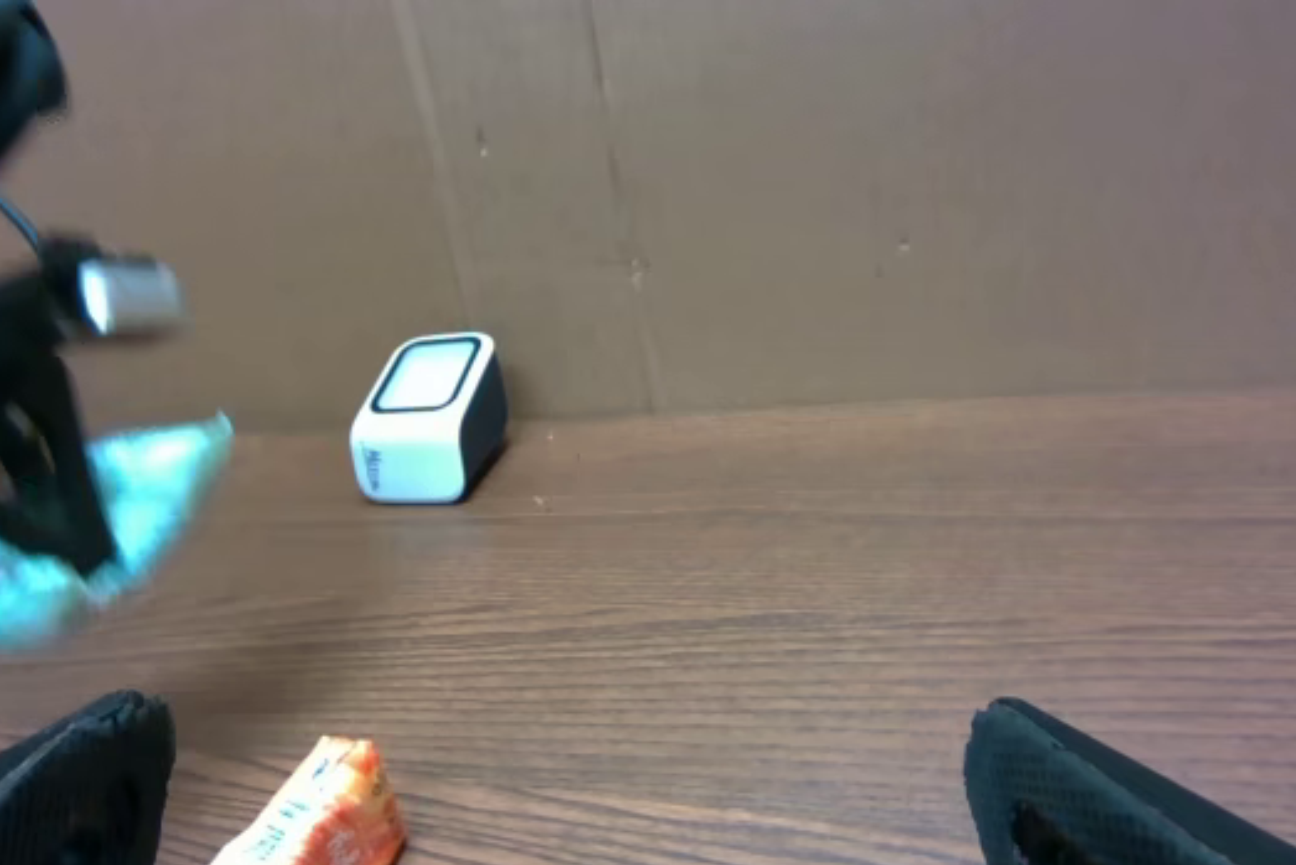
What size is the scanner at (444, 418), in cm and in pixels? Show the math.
True size ≈ 11.4 cm
Opposite edges: (355, 418), (506, 418)
Size in the image = 506 − 355 = 151 px
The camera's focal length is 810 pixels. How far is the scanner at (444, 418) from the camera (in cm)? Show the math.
Distance = focal length × true size ÷ size in the image = 810 × 11.4 ÷ 151 = 61.2 cm
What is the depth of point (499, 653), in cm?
41.0
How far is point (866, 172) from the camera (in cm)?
53.2
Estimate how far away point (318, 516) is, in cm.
59.4
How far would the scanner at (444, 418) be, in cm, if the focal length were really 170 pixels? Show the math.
Distance = focal length × true size ÷ size in the image = 170 × 11.4 ÷ 151 = 12.8 cm
